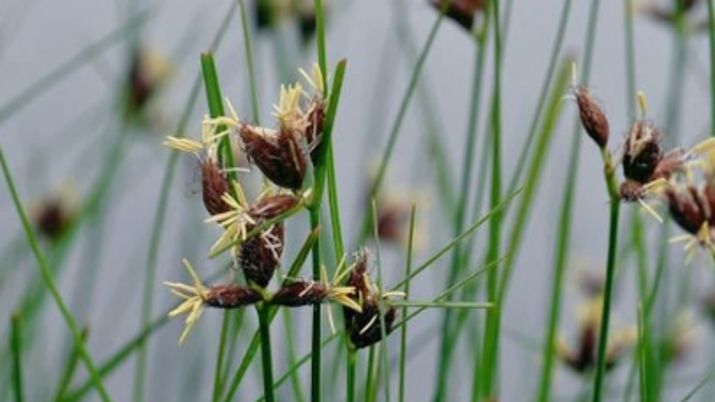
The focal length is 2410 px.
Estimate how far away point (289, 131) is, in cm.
40.3
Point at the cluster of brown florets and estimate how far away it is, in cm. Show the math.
Location: (272, 214)
Edge pixels: (233, 111), (356, 344)
Span in the image = √((356 - 233)² + (344 - 111)²) = 263 px
Real span ≈ 4.4 cm
Depth = focal length · real span / span in the image = 2410 · 4.4 / 263 = 40.3 cm
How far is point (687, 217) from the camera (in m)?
0.50
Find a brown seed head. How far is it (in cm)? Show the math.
Location: (261, 254)
Edge pixels: (249, 281), (279, 223)
Span in the image = √((279 - 249)² + (281 - 223)²) = 65 px
Real span ≈ 1.1 cm
Depth = focal length · real span / span in the image = 2410 · 1.1 / 65 = 40.8 cm
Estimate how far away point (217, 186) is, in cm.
39.7
